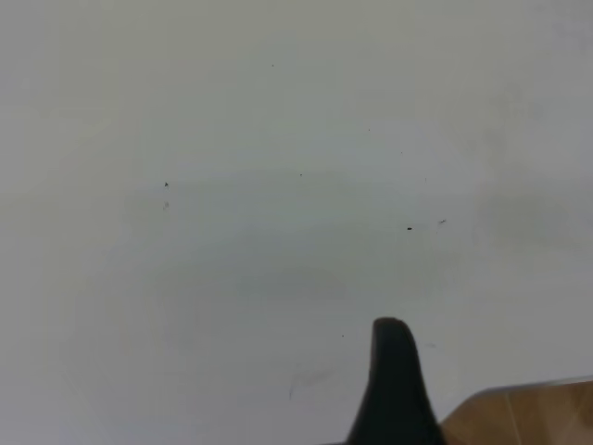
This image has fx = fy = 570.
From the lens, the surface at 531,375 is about 0.416 meters away.
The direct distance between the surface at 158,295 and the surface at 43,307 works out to 0.089 meters.
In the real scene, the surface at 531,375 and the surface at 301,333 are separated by 0.170 meters, point to point.
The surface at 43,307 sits 0.445 meters from the camera.
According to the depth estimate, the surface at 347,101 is 0.526 meters from the camera.
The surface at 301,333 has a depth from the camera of 0.432 meters.
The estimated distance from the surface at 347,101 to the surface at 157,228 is 0.208 meters.
